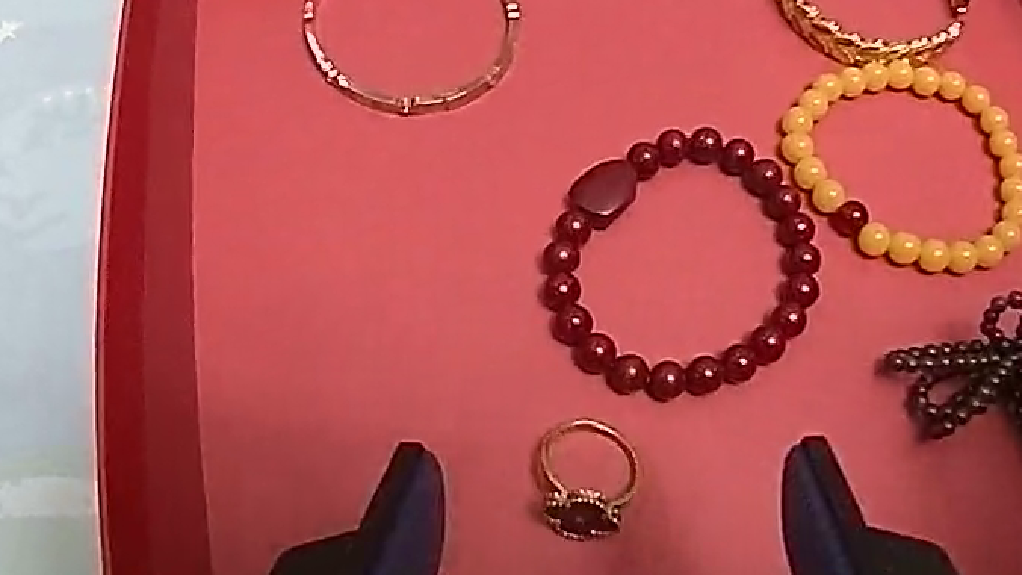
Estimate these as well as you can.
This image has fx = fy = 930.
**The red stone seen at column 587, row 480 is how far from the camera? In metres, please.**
0.175 m.

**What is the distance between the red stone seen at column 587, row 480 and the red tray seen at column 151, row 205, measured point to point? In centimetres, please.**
10.1 cm.

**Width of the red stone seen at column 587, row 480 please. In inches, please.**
0.8 in.

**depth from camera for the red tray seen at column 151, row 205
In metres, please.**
0.167 m.

